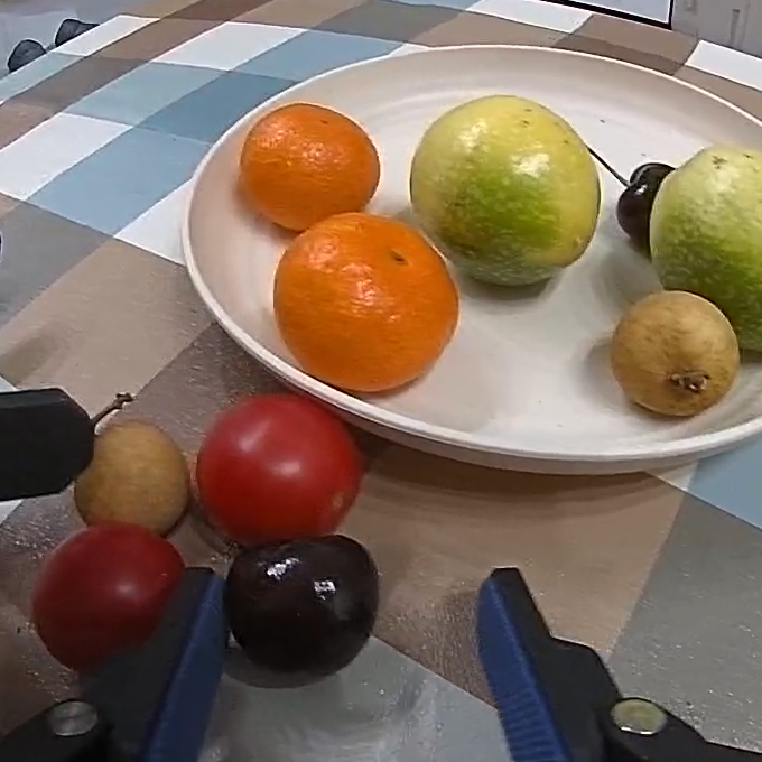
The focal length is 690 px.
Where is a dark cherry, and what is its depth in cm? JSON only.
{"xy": [303, 604], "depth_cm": 11.2}
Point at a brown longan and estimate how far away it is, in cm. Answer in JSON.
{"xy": [135, 477], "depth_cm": 13.1}
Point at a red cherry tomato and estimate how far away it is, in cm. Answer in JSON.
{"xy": [109, 593], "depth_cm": 11.2}
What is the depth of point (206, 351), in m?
0.185
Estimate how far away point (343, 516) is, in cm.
13.5
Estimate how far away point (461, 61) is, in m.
0.241
